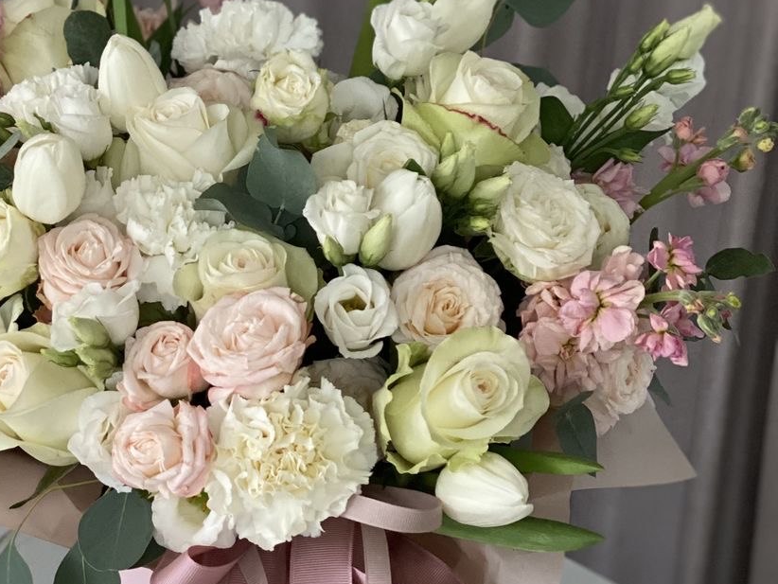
viewer distance to the green leaf located at x=524, y=535 (cm)	101
the cream carnation located at x=288, y=461 distance from viewpoint (cm)	97
the blush pink rose located at x=252, y=343 distance from lens (cm)	97
range delta the point at x=610, y=162 minus the point at x=253, y=368 (cm)	15
estimated depth of the white rose located at x=187, y=136 (cm)	103
